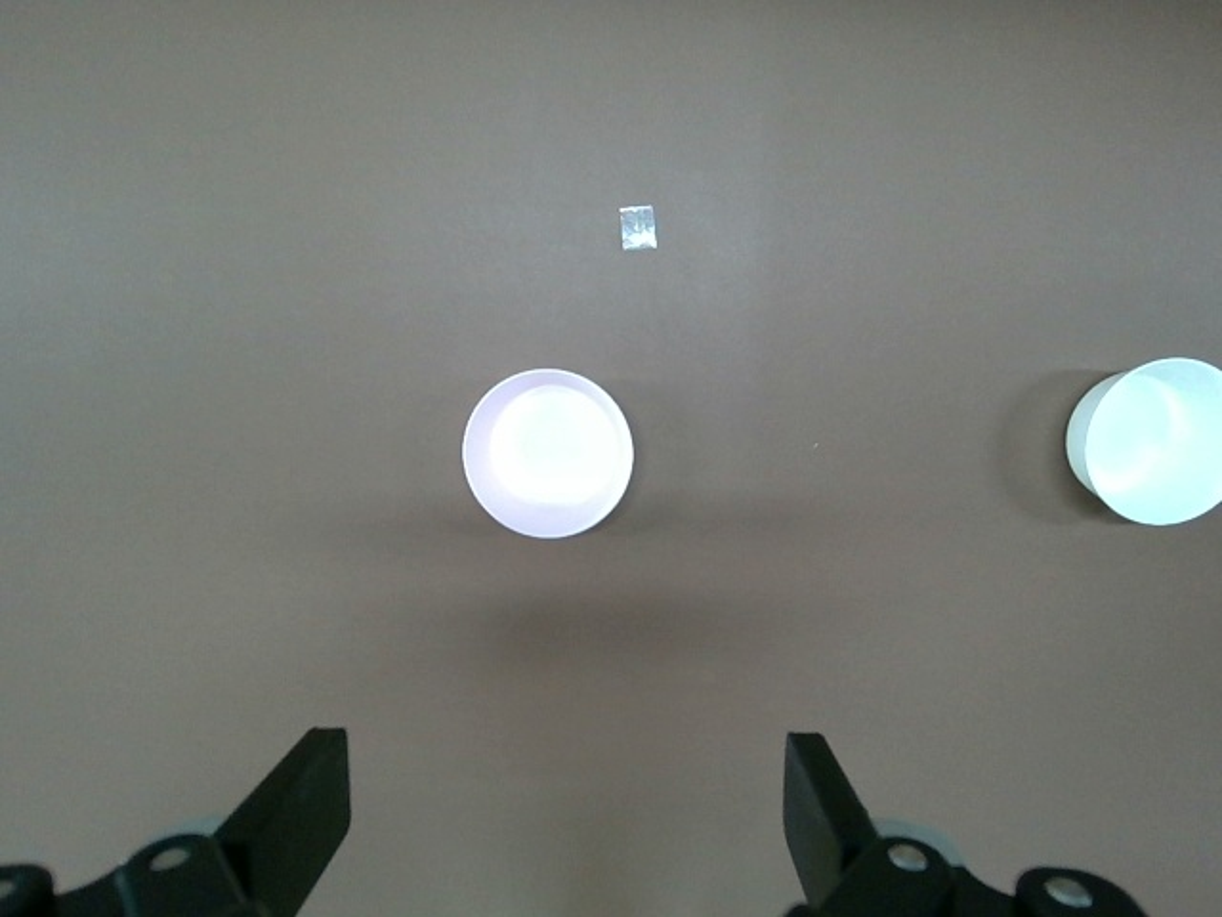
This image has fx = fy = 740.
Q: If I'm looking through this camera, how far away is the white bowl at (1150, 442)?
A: approximately 0.565 m
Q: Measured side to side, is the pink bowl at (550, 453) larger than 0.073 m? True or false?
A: true
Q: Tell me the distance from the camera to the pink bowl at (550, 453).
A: approximately 0.563 m
